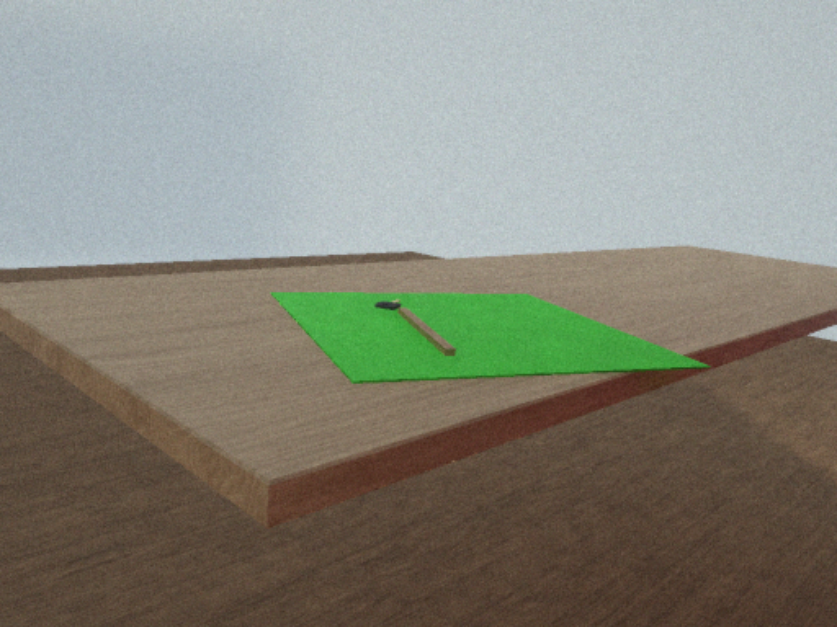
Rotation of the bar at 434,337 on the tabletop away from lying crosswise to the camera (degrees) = 74
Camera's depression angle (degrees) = 12
